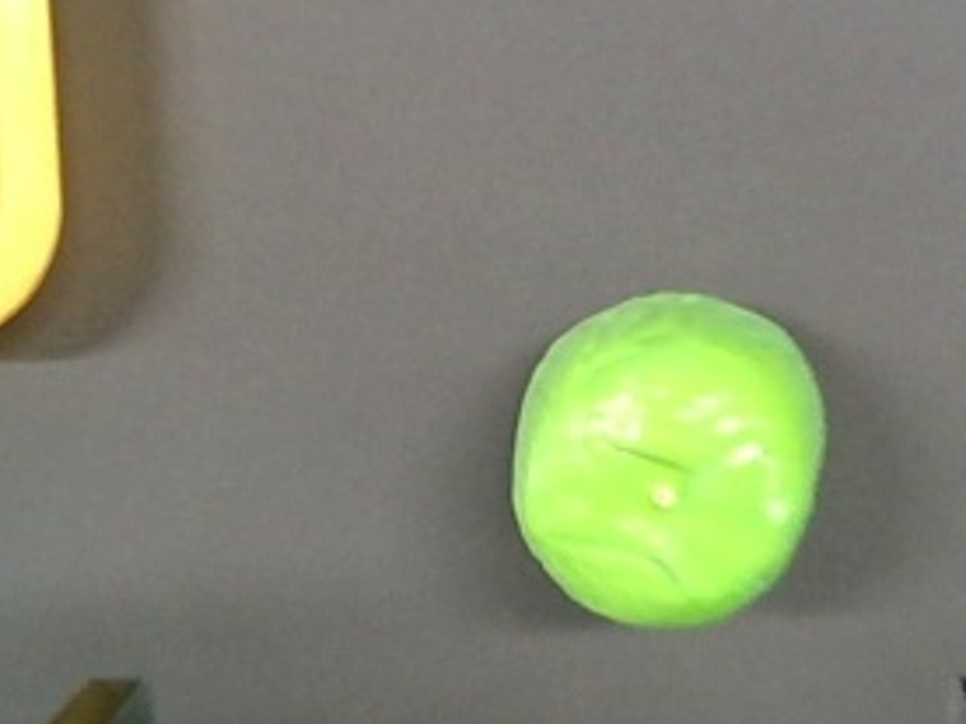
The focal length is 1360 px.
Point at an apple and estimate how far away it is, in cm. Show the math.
Position in the image: (666, 456)
Endpoints: (515, 430), (817, 490)
Span in the image = sqrt((817 - 515)^2 + (490 - 430)^2) = 308 px
Actual span ≈ 6.6 cm
Depth = focal length * actual span / span in the image = 1360 * 6.6 / 308 = 29.1 cm
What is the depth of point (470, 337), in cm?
35.1
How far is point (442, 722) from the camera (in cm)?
36.0
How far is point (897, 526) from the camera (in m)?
0.350
